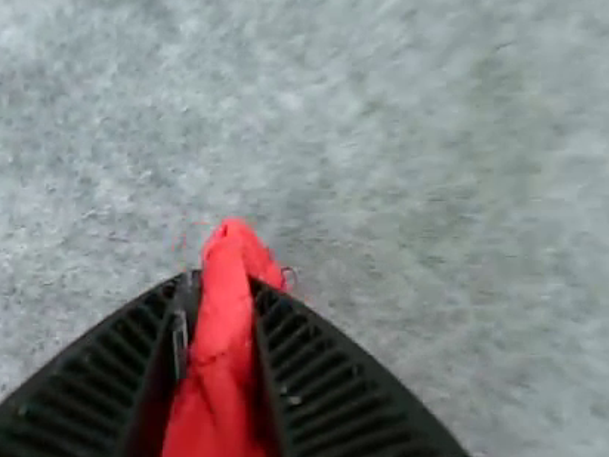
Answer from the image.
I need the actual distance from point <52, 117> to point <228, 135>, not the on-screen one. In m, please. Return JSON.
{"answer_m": 0.046}
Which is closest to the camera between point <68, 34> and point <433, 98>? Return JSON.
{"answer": "point <68, 34>"}
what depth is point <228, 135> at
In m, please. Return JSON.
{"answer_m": 0.181}
